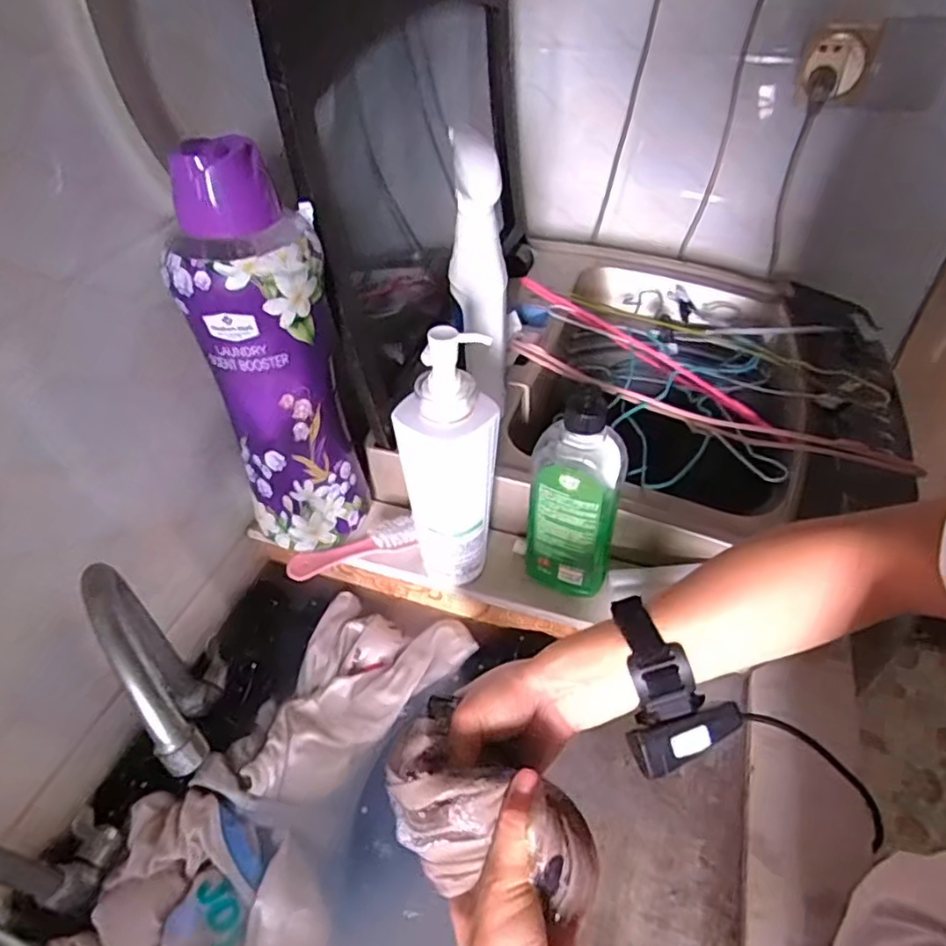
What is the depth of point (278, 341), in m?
0.47
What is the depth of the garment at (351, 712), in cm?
56.0
